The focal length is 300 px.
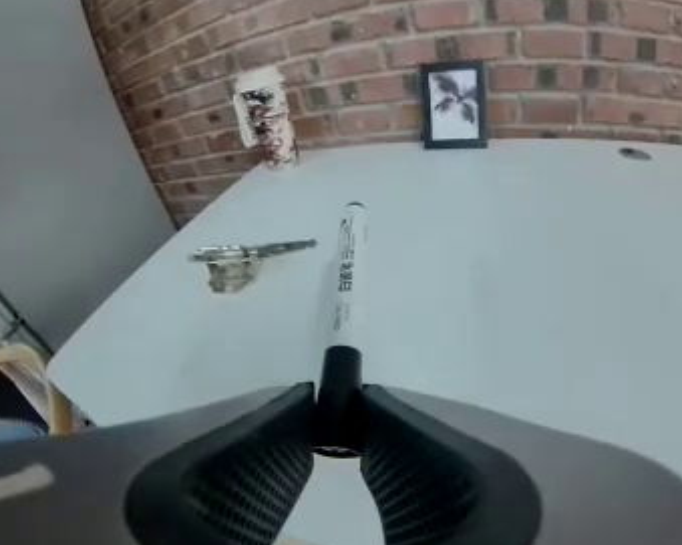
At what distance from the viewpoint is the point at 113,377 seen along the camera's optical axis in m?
0.24

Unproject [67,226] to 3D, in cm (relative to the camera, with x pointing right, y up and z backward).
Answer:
(-59.3, 8.7, -52.1)

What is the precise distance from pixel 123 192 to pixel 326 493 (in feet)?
2.62

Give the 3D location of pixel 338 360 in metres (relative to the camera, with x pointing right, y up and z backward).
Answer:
(-0.001, -0.035, -0.118)

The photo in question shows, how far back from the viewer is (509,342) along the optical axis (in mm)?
203

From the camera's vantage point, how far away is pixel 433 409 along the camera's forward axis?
8.9 cm

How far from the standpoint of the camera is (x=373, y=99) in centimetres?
51.0

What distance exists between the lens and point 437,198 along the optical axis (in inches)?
14.50

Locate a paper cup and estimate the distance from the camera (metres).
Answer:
(266, 117), 0.476 metres

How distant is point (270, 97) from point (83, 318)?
25.04 inches

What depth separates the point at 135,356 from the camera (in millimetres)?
259

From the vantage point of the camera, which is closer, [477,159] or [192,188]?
[477,159]

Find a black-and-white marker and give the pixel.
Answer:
[345, 272]

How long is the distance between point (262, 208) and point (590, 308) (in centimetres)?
41.3

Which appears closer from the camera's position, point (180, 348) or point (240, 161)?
point (180, 348)

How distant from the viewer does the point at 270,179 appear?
0.52m

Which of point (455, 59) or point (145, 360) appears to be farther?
point (455, 59)

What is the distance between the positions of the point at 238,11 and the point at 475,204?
55.9 cm

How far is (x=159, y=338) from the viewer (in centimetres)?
27.3
